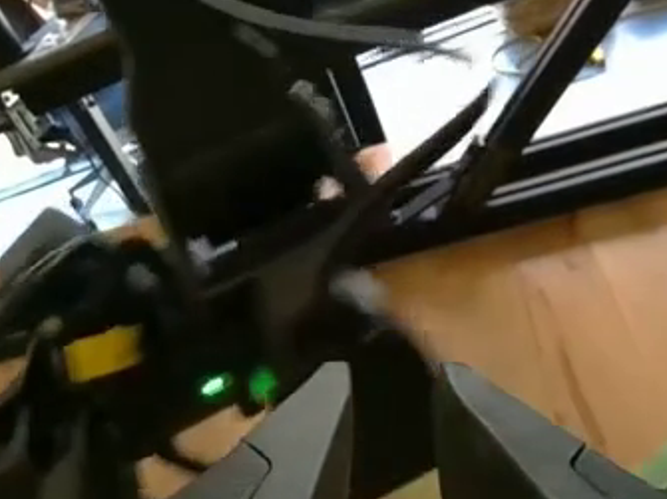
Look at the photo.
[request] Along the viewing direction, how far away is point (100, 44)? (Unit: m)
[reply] 0.771 m
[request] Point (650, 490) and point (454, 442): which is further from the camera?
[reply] point (454, 442)
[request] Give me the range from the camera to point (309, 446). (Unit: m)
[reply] 0.072 m
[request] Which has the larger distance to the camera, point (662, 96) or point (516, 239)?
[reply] point (662, 96)
